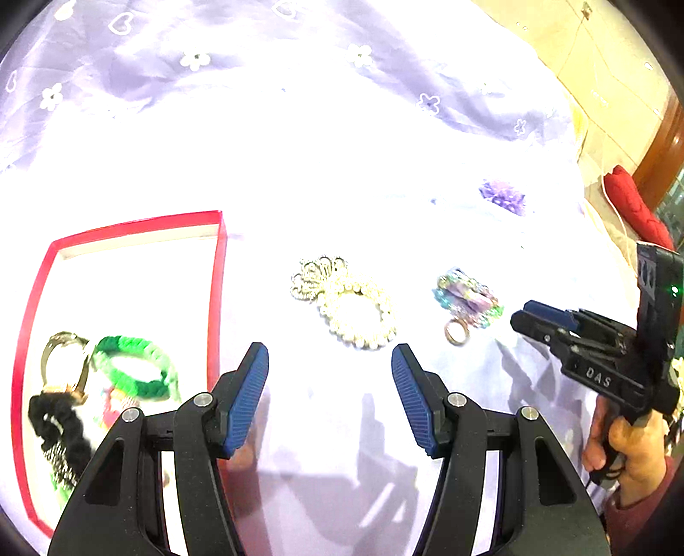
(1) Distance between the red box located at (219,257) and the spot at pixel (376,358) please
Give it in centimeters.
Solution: Looks like 13.3 cm.
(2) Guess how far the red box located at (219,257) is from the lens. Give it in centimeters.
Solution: I'd estimate 17.9 cm.
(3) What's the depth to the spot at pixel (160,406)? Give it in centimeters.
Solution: 13.2 cm from the camera.
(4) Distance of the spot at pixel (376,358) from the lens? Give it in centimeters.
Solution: I'd say 17.7 cm.
